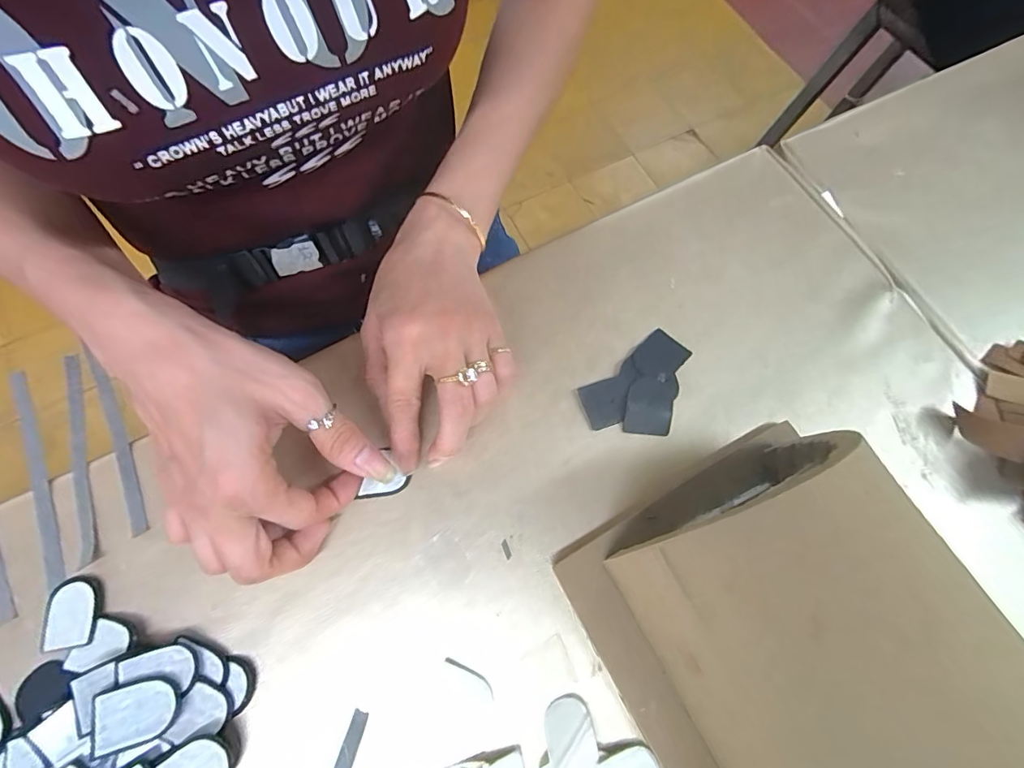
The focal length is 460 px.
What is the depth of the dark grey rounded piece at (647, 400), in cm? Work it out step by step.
Endpoints: (661, 373), (661, 436)
Physical span ≈ 3.8 cm
Span in pixels = 436 - 373 = 63 px
Depth = focal length × physical span / span in pixels = 460 × 3.8 / 63 = 27.7 cm
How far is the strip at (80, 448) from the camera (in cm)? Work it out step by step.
Endpoints: (74, 354), (88, 564)
Physical span ≈ 12.1 cm
Span in pixels = √((88 - 74)² + (564 - 354)²) = 210 px
Depth = focal length × physical span / span in pixels = 460 × 12.1 / 210 = 26.5 cm
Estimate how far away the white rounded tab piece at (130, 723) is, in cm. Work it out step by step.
Endpoints: (92, 730), (178, 699)
Physical span ≈ 4.2 cm
Span in pixels = √((178 - 92)² + (730 - 699)²) = 91 px
Depth = focal length × physical span / span in pixels = 460 × 4.2 / 91 = 21.2 cm
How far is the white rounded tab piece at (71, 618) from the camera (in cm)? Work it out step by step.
Endpoints: (71, 578), (71, 649)
Physical span ≈ 3.7 cm
Span in pixels = 649 - 578 = 71 px
Depth = focal length × physical span / span in pixels = 460 × 3.7 / 71 = 24.0 cm
